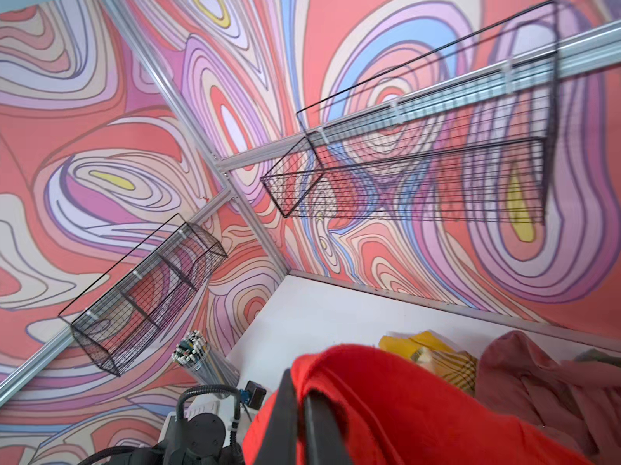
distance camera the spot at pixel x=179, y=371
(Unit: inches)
About 31 inches.
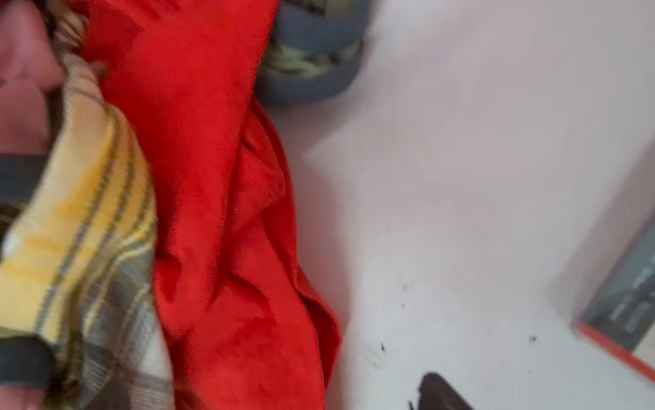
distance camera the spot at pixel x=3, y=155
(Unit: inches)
About 5 inches.
